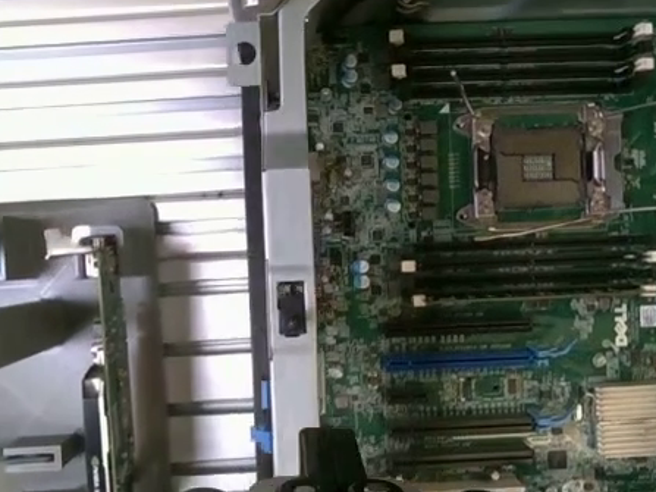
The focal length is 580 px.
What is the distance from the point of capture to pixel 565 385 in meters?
0.36

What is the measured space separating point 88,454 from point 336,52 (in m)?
0.27

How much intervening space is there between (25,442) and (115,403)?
97 millimetres

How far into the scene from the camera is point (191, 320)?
37.1 centimetres

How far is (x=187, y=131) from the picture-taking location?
37.4 cm

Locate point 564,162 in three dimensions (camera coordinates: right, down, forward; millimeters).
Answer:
(143, -51, 365)

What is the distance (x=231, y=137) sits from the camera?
1.233ft

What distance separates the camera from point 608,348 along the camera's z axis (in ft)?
1.21

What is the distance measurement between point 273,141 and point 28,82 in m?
0.24

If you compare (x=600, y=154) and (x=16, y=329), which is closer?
(x=16, y=329)

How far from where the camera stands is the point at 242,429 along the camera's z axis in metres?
0.37

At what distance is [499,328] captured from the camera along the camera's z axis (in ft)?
1.16

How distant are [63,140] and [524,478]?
0.36 m

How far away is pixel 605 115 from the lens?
36.2cm

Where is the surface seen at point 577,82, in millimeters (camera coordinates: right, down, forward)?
(152, -100, 369)

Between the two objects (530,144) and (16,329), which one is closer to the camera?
(16,329)
